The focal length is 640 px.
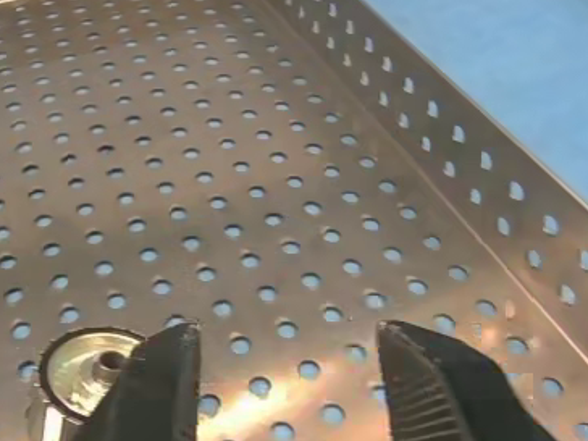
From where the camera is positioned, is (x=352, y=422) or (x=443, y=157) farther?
(x=443, y=157)

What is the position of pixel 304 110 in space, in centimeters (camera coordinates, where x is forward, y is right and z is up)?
(28.8, 0.4, 4.8)

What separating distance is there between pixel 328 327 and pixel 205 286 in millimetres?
44

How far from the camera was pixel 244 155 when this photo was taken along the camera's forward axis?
0.266 meters

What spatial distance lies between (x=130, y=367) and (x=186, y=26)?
27.6 centimetres

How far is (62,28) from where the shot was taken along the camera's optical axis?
0.323 metres

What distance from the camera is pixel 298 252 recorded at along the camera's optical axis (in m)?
0.232

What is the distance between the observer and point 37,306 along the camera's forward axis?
203 millimetres

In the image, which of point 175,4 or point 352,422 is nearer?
point 352,422

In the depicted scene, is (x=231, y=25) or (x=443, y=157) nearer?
(x=443, y=157)

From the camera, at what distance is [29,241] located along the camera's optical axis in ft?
0.733

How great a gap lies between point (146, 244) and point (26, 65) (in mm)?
132

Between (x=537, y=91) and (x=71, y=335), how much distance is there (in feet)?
0.738

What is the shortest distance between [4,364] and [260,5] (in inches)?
9.19

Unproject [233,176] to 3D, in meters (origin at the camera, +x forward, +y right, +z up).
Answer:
(0.257, -0.025, 0.017)

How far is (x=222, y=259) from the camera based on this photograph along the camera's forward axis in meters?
0.227

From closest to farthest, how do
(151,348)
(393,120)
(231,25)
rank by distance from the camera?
1. (151,348)
2. (393,120)
3. (231,25)

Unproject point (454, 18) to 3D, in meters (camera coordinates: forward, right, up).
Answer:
(0.339, 0.079, 0.100)

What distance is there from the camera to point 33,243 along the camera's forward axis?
223 mm

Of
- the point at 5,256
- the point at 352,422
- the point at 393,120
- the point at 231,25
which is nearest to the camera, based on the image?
the point at 352,422

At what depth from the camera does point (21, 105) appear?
27.8 cm

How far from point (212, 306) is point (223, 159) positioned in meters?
0.074

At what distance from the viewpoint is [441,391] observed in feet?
0.257
